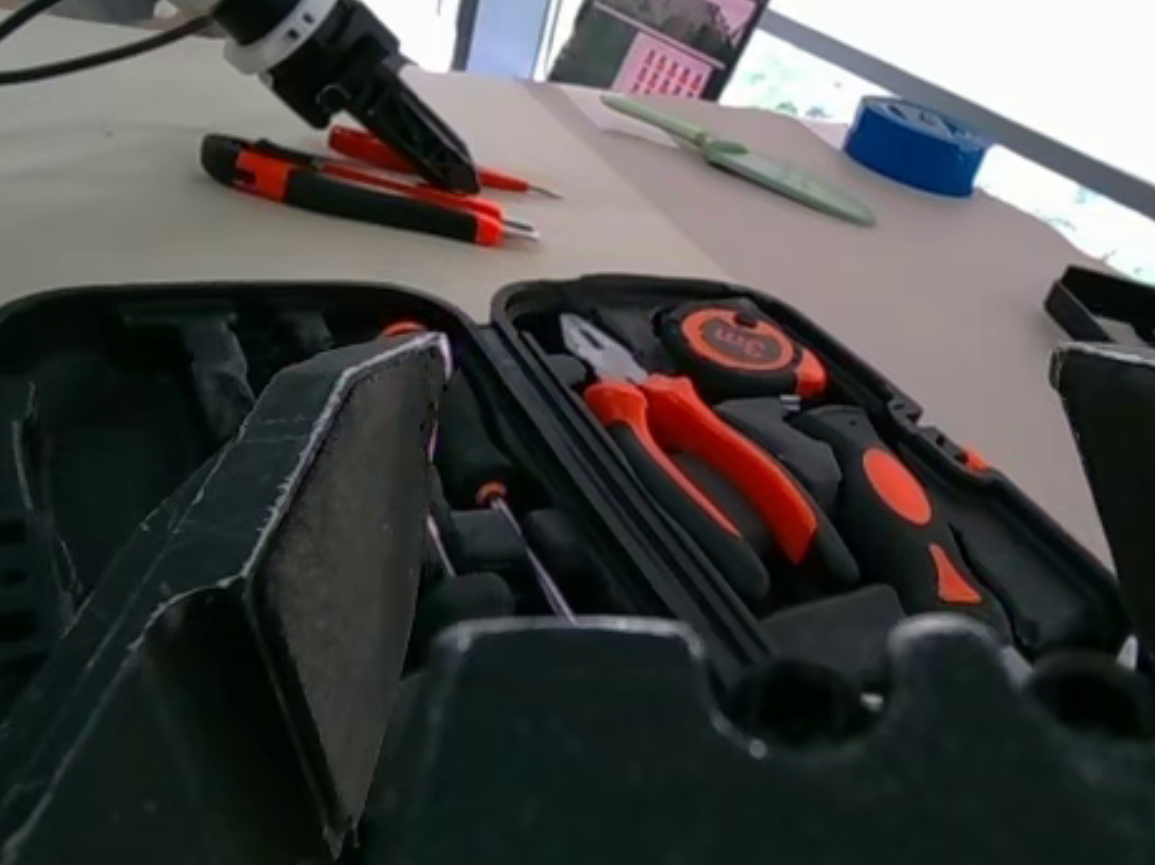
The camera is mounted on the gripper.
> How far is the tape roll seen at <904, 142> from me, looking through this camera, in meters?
Roughly 0.81 meters.
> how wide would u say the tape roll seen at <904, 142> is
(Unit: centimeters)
11 centimeters, roughly.
